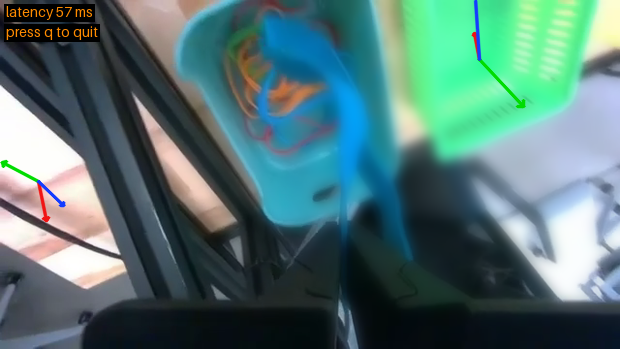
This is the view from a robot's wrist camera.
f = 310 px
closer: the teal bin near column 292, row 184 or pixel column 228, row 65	pixel column 228, row 65
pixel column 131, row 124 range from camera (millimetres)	131
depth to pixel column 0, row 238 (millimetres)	253
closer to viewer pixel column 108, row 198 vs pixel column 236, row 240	pixel column 108, row 198
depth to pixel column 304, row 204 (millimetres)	242
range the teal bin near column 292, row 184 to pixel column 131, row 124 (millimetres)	135
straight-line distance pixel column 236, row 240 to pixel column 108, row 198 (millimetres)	191
